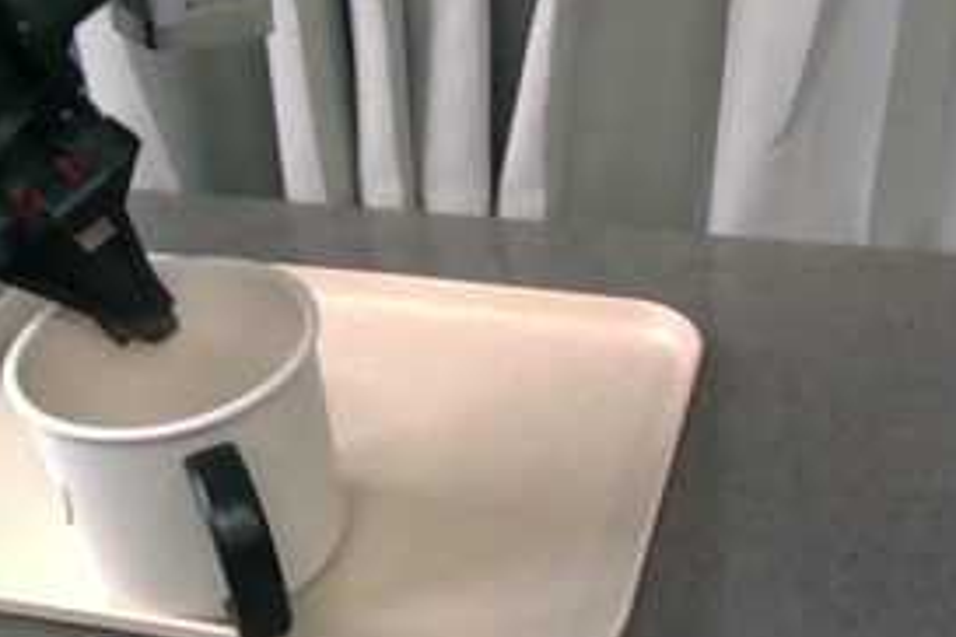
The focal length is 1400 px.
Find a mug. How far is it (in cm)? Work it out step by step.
Pixel: (190, 446)
Edge pixels: (67, 514), (324, 402)
Size in the image = √((324 - 67)² + (514 - 402)²) = 280 px
Physical size ≈ 8.8 cm
Depth = focal length · physical size / size in the image = 1400 · 8.8 / 280 = 44.0 cm
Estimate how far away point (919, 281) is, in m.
0.645
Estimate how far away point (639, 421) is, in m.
0.547
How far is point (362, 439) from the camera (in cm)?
53.7
